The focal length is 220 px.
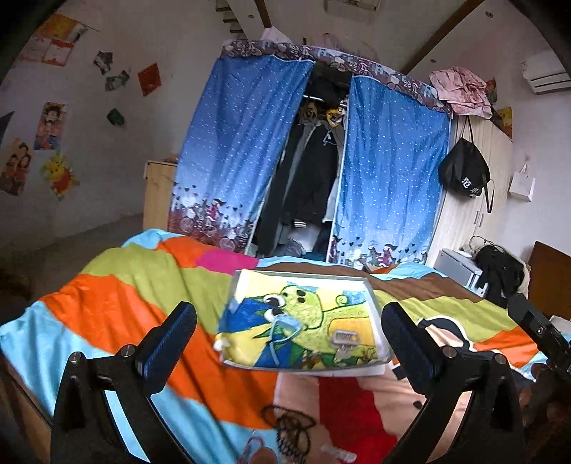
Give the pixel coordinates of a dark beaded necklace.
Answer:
(291, 424)

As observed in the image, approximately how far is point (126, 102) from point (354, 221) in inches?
92.46

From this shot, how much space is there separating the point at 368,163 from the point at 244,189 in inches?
28.29

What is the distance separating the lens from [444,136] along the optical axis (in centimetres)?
99.9

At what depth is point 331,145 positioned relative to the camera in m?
1.250

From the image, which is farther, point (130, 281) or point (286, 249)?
point (286, 249)

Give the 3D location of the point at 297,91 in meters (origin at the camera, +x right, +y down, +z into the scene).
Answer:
(0.062, -0.838, 1.031)

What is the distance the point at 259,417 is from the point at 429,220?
1315 mm

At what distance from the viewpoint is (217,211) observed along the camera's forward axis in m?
1.251

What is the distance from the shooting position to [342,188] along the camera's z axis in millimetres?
1152

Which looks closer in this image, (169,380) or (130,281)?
(169,380)

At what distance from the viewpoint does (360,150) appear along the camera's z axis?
109.8cm

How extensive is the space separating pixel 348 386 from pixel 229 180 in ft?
3.777

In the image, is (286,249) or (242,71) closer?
(242,71)

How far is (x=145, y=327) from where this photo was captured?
0.347 meters

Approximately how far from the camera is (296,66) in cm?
98.9

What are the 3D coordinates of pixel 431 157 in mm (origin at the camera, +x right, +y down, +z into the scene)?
(874, -499, 1039)

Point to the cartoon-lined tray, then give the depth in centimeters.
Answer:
(309, 321), 47.1 centimeters

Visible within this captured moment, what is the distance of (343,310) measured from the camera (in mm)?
510
